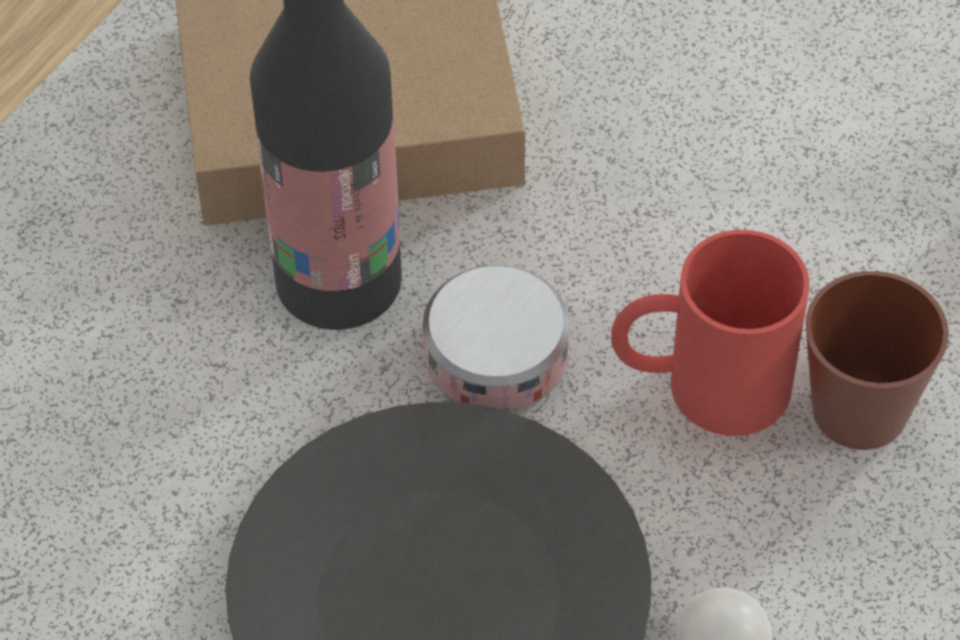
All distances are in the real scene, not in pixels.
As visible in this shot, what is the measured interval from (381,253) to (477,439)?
0.12 meters

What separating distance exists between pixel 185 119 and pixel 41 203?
4.19 inches

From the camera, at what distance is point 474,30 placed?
5.120 feet

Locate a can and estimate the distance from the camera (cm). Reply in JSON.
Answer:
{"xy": [496, 337], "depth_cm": 145.0}

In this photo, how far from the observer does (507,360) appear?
56.73 inches

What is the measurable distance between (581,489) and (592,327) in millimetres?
122

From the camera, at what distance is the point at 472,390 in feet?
4.74

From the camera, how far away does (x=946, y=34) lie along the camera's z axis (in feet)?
5.33

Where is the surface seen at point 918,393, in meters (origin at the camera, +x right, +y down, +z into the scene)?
(0.242, 0.040, 1.399)

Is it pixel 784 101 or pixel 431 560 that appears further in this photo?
pixel 784 101

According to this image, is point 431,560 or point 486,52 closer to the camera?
point 431,560

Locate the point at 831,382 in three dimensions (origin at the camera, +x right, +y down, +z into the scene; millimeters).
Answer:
(192, 34, 1390)

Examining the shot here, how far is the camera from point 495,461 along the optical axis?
143.0cm

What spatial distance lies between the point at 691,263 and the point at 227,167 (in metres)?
0.29

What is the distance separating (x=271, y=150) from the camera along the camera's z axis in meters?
1.38

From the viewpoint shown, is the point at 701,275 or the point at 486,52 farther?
the point at 486,52

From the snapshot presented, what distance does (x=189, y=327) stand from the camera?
1.50 meters

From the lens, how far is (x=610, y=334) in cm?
149.3
